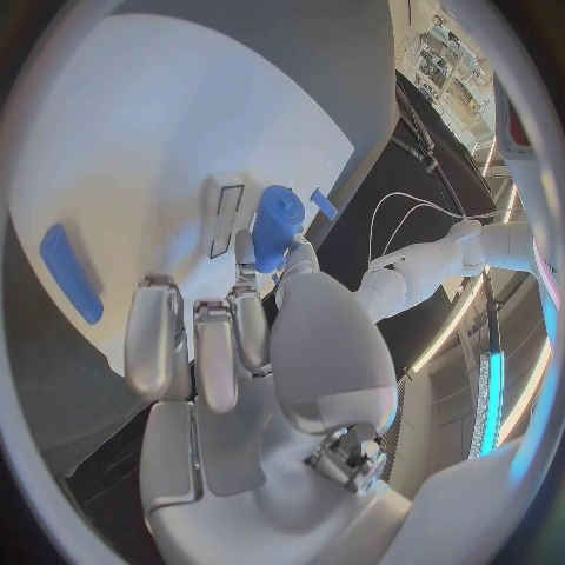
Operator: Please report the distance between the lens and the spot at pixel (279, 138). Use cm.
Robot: It's 10.6 cm away.
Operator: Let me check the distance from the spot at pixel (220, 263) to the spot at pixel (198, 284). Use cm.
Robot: I'd say 2.9 cm.
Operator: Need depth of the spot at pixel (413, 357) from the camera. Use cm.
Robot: It's roughly 83.1 cm from the lens.
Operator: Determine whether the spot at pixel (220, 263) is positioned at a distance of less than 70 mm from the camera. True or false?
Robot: false
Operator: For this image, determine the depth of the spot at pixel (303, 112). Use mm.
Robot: I'd say 102 mm.
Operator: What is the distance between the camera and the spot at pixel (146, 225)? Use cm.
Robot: Somewhere near 7.0 cm.
